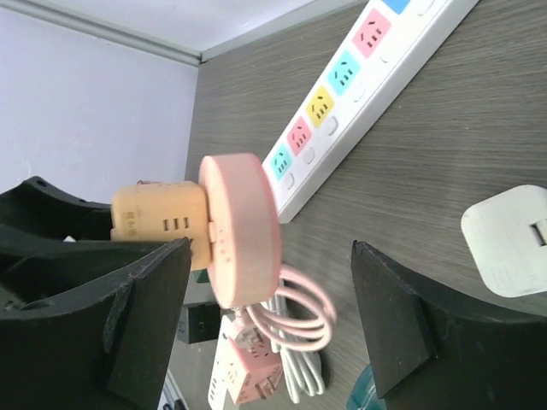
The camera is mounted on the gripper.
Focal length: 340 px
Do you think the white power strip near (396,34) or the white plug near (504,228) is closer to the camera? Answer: the white plug
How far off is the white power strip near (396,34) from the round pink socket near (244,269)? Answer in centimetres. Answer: 23.5 centimetres
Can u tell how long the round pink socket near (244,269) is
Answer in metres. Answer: 0.088 metres
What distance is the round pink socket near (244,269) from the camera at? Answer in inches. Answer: 6.9 inches
